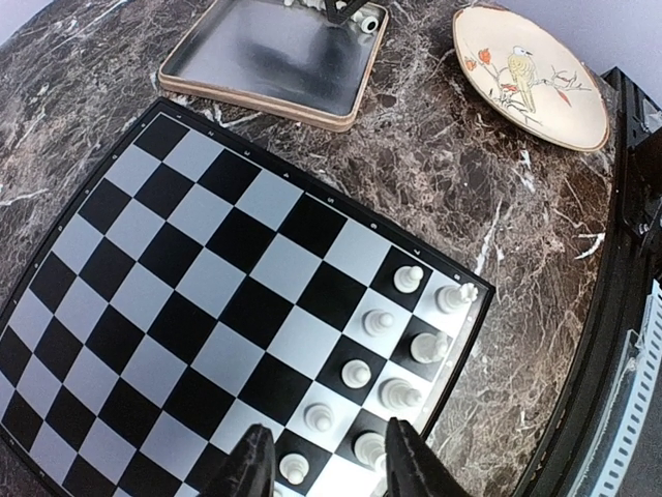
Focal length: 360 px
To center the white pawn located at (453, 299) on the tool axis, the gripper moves 76 mm right and 22 mm down.
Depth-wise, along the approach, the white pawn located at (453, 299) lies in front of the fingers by 110 mm.
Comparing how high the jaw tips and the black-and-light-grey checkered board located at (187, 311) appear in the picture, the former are lower.
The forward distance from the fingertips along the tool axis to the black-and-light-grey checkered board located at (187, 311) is 99 mm.
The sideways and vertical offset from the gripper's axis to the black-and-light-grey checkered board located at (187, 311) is 81 mm left and 24 mm down.
